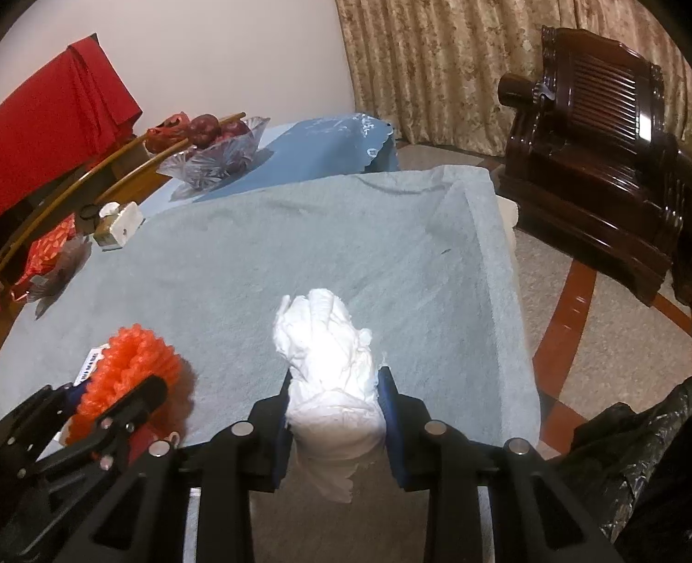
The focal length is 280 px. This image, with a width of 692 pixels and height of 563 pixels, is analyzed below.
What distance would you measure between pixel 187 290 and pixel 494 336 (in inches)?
10.91

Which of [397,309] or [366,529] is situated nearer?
[366,529]

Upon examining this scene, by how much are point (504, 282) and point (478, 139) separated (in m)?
1.956

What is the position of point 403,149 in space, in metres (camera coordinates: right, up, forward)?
(0.424, 0.976, 1.902)

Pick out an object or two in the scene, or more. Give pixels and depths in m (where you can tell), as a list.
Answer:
- black bag (637, 449)
- dark wooden chair (605, 140)
- crumpled white tissue (324, 338): 0.110 m

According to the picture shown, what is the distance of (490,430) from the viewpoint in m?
0.106

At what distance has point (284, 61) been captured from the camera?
4.968ft

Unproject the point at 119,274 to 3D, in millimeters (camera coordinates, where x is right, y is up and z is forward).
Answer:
(-362, 19, 348)

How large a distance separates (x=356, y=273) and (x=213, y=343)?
0.417 feet

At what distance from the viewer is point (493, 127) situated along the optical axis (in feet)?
4.912

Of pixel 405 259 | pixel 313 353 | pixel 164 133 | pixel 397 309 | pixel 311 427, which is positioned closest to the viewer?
pixel 311 427

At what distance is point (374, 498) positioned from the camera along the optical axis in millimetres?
109

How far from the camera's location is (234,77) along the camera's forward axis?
1349mm

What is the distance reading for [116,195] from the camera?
880mm

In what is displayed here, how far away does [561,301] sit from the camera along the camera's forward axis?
0.725m

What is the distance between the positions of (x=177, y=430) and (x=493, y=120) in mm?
2072

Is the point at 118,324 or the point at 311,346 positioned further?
the point at 118,324

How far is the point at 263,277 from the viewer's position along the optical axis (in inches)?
9.68
